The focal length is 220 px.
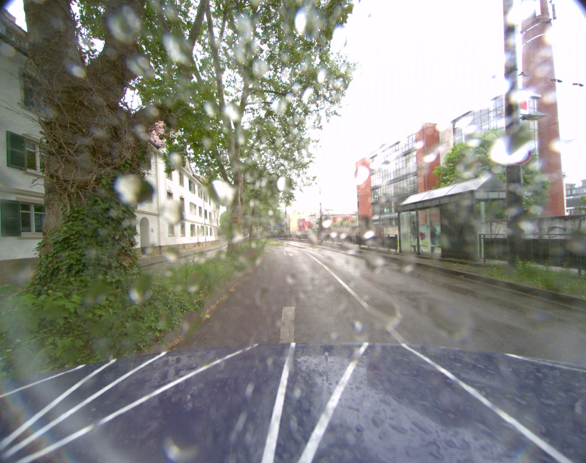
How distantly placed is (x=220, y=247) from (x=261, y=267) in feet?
84.4

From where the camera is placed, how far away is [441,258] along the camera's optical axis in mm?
9043

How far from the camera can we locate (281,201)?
20.1m

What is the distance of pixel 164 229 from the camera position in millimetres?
20826

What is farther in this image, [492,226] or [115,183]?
[492,226]

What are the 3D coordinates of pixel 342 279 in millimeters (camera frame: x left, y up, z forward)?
(-1729, -1708, 7613)

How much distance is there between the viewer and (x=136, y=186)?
12.0ft

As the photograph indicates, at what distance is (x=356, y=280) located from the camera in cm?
723

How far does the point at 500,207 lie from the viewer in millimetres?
25079

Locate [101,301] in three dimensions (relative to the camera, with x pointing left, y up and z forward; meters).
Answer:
(2.60, -0.95, 2.91)

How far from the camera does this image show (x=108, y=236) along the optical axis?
315 cm

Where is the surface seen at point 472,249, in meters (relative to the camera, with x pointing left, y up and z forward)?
(-6.52, -0.68, 7.81)

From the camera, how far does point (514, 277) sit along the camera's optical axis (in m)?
5.51

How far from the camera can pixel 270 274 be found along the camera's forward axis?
879 centimetres

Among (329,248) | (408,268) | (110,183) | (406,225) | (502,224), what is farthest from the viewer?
(329,248)

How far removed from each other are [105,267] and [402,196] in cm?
4106

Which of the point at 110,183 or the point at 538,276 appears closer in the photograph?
the point at 110,183

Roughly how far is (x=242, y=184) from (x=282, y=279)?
6.47 m

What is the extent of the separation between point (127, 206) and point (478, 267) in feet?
33.1

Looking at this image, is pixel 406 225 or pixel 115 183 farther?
pixel 406 225

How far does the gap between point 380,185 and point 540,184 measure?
22970mm

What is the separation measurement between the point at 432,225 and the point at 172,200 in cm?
2343

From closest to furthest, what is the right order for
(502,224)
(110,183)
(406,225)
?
(110,183) → (406,225) → (502,224)
